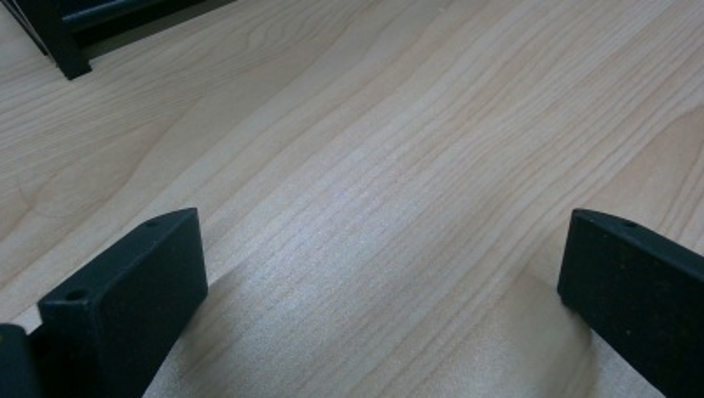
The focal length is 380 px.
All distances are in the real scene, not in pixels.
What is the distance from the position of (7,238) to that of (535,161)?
15.8 cm

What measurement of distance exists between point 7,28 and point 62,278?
0.141m

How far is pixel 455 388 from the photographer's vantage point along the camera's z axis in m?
0.083

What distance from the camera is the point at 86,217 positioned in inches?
4.24

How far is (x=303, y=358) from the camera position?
0.282 feet

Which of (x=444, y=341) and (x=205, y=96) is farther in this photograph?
(x=205, y=96)

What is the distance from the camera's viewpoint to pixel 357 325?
9.1 cm

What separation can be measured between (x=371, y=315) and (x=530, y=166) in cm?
7.2

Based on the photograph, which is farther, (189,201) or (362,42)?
(362,42)

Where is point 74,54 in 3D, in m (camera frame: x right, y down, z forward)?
(-0.103, -0.054, 0.138)

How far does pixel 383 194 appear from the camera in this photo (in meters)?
0.114

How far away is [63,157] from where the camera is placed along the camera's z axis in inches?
4.77

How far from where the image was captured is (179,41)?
0.161 meters

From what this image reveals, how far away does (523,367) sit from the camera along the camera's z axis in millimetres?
85

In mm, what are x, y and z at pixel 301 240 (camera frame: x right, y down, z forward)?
(-14, 11, 104)

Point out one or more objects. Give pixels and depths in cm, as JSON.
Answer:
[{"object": "rack", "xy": [65, 39], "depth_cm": 13.2}]

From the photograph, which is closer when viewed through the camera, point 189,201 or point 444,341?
point 444,341

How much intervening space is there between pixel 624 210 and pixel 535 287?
0.136ft
